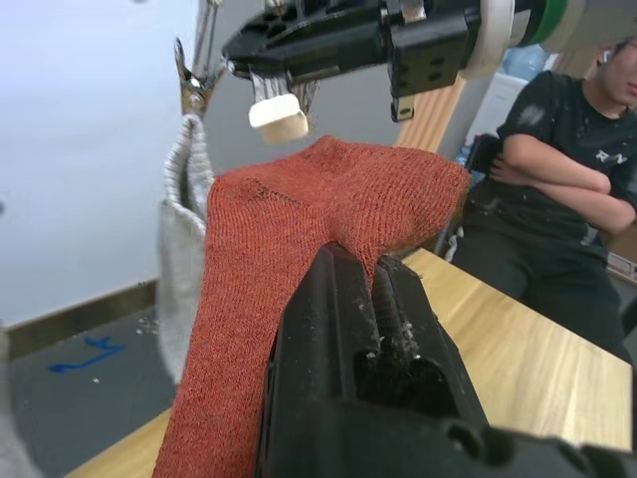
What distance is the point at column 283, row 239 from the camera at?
approx. 0.115 m
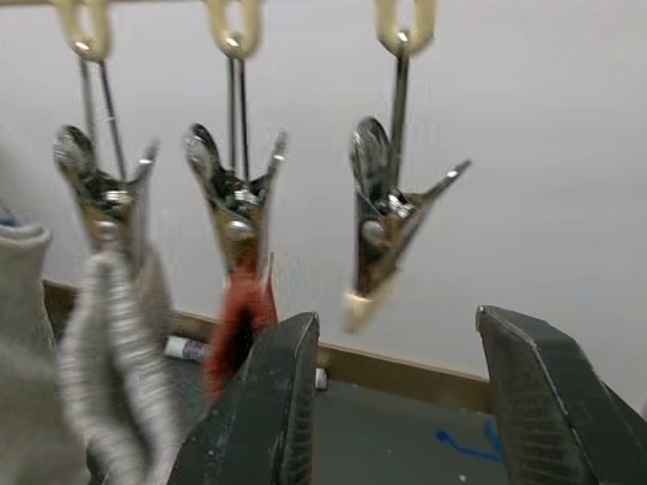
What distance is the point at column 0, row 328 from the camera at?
approx. 0.246 m
